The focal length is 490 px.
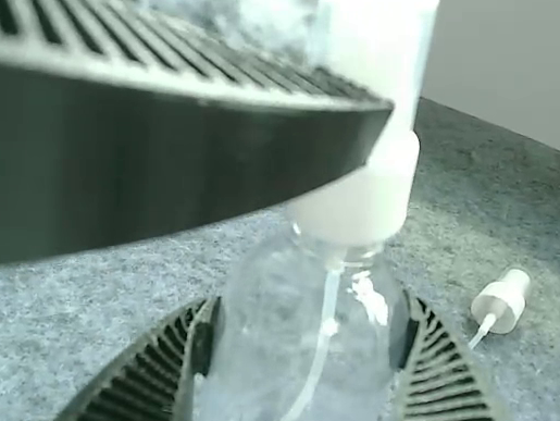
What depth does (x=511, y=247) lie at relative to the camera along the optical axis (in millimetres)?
316

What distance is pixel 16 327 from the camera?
0.738ft

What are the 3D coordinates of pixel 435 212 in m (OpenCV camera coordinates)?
(0.106, 0.001, 0.333)

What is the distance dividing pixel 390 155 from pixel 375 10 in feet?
0.08

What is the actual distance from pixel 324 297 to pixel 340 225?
0.062 ft

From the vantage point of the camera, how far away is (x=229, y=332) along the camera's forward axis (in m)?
0.12

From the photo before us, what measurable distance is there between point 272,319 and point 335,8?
0.07 m

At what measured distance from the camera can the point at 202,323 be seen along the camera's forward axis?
4.40 inches

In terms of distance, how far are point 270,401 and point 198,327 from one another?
2.5 cm

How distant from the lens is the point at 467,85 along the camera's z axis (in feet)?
1.45

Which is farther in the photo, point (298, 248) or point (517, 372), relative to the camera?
point (517, 372)

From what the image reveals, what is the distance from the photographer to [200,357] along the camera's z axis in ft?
0.36

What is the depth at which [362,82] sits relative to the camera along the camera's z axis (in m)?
0.08

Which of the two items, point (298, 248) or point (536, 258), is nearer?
point (298, 248)

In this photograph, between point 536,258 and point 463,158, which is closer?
point 536,258

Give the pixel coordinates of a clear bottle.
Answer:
(303, 385)

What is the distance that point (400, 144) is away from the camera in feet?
0.28

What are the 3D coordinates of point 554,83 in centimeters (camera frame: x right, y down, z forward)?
(22.4, -10.4, 40.2)
